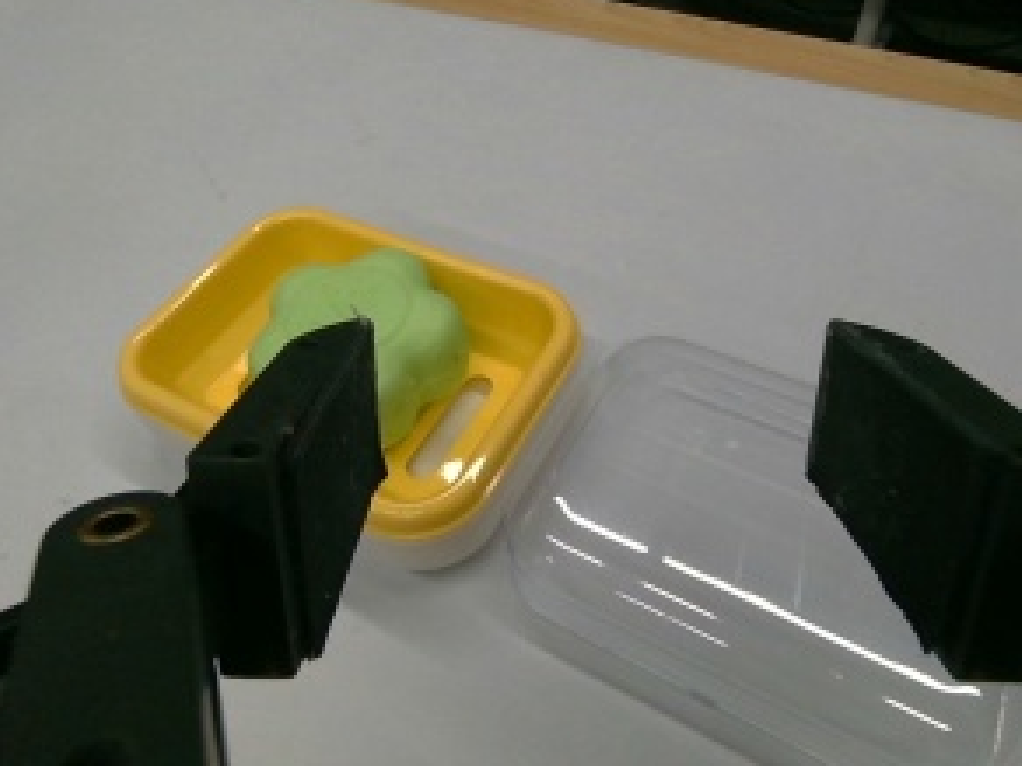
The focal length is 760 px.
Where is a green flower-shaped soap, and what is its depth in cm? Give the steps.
Location: (376, 288)
Edges: (274, 289), (459, 380)
Apparent span = sqrt((459 - 274)^2 + (380 - 289)^2) = 206 px
Real span ≈ 6.4 cm
Depth = focal length * real span / apparent span = 760 * 6.4 / 206 = 23.6 cm
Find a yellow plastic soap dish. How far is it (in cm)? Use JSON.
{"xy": [442, 498], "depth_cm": 19.6}
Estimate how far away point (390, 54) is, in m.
0.410
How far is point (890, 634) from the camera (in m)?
0.198
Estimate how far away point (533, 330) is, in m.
0.246
